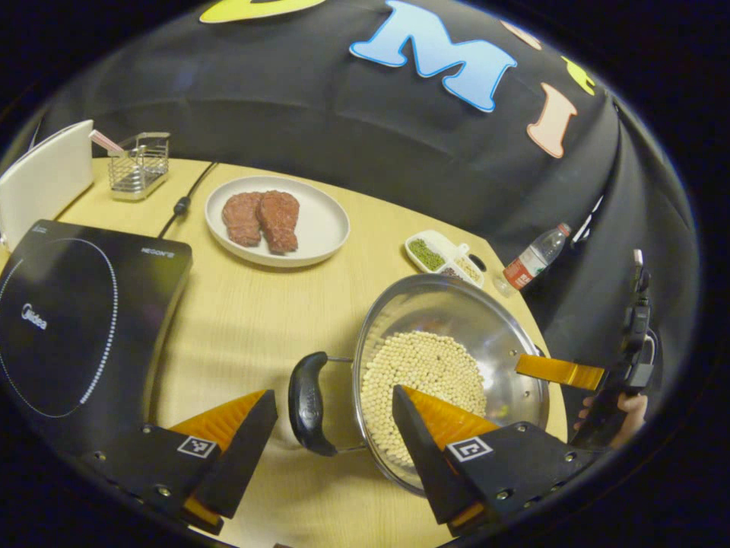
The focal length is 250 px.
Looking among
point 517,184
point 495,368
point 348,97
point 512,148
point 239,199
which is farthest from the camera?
point 517,184

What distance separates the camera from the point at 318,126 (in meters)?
0.427

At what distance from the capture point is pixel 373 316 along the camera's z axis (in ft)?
0.665

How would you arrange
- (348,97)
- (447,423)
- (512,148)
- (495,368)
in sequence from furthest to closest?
(512,148), (348,97), (495,368), (447,423)

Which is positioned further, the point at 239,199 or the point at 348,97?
the point at 348,97

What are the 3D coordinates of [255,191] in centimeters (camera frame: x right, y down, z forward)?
(-18.5, -16.3, 36.5)

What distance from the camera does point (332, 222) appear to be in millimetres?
394

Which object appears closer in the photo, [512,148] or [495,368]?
[495,368]

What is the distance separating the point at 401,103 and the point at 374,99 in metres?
0.062

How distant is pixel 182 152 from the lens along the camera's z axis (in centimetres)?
37.5

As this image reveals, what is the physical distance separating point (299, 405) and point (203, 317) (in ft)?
0.511

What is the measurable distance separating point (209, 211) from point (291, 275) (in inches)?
6.25

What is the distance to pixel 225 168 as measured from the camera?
0.418m

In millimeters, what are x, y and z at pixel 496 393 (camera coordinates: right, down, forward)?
(188, 184, 263)

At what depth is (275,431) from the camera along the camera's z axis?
0.156 meters

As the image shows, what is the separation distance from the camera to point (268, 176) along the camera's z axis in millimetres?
379

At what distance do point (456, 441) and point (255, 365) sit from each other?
0.185 metres

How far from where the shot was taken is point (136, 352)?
10.5 centimetres

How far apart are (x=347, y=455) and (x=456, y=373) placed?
18.2 cm

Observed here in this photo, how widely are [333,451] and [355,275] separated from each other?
10.42 inches

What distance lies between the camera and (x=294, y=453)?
0.147m

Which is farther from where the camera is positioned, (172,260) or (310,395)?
(172,260)

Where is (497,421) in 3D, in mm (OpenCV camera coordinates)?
(184, 216, 229)
